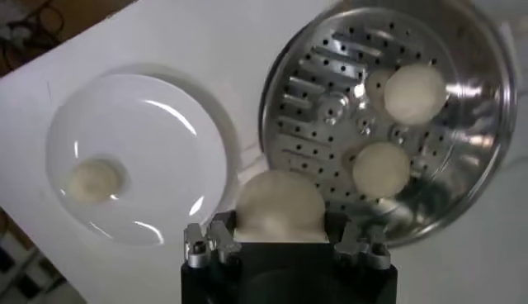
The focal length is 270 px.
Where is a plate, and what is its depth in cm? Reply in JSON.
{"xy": [130, 121], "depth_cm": 48.1}
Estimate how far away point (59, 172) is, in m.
0.489
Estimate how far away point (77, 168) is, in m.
0.478
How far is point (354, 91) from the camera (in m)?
0.360
